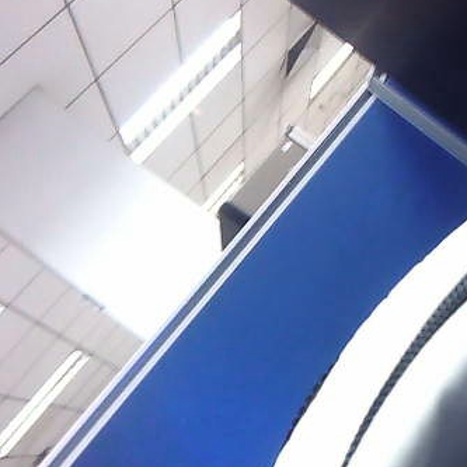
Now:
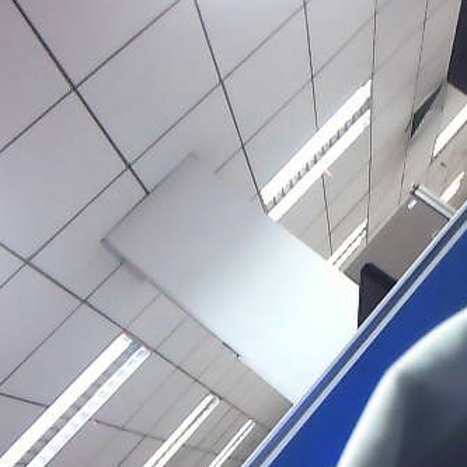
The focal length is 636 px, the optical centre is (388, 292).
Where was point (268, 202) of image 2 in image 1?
[129, 143]
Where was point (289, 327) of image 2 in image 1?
[158, 275]
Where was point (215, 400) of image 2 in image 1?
[83, 356]
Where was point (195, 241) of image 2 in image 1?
[46, 184]
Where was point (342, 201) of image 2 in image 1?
[215, 142]
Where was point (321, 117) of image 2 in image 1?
[185, 50]
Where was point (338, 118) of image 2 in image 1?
[205, 52]
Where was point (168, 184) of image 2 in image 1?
[11, 119]
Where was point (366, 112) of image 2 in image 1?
[236, 47]
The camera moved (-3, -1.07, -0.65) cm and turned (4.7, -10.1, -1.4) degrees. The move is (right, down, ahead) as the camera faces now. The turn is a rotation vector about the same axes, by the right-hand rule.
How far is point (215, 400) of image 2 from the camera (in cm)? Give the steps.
Same point in image 1: (83, 356)
Lens distortion: small
Corrected for the turn = (83, 356) rotated by (-4.7, 10.1, 1.4) degrees = (207, 398)
Disparity in x = 207 - 215 = -8 px, too small to triangulate
Depth by eye ~ 337.5 cm
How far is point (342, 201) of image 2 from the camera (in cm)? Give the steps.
Same point in image 1: (215, 142)
Lens distortion: small
Corrected for the turn = (215, 142) rotated by (-4.7, 10.1, 1.4) degrees = (336, 197)
Disparity in x = 336 - 342 = -6 px, too small to triangulate
Depth by eye ~ 328.3 cm
